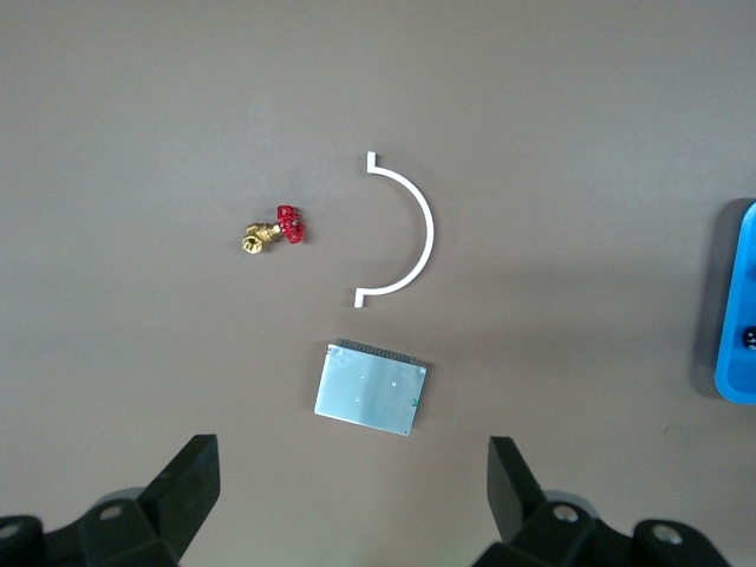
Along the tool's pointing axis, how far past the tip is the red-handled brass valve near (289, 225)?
0.411 m
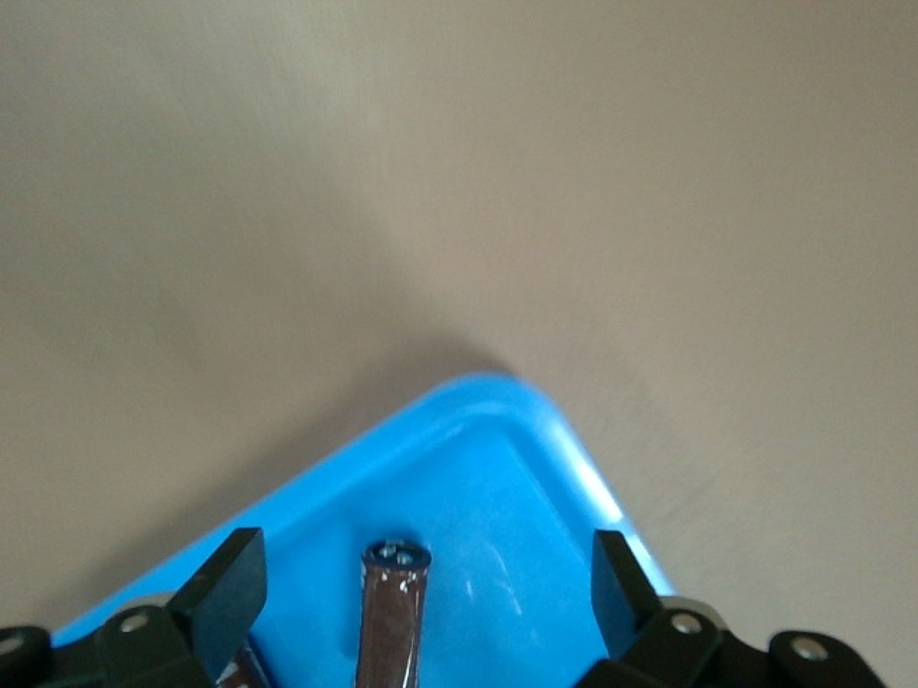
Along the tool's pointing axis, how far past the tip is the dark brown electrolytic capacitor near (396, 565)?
0.048 m
